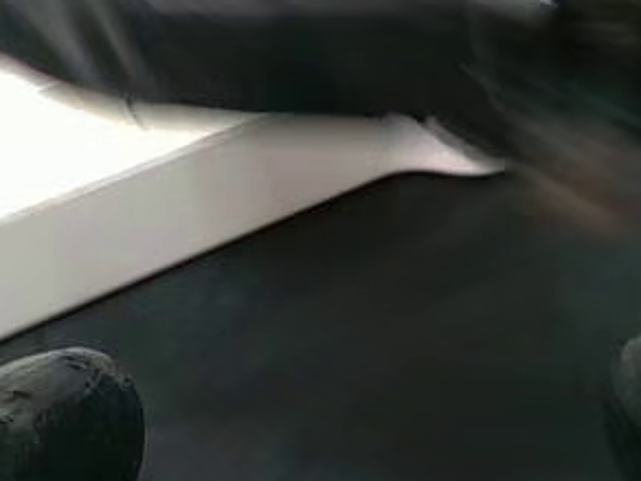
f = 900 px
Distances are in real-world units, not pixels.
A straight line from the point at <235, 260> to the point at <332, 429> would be 5.7 cm long.
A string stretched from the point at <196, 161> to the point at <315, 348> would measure 4.9 cm.
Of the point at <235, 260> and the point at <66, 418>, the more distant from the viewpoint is the point at <235, 260>.
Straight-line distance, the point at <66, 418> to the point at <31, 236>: 11.6 cm.
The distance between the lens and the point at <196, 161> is 20.1 cm.
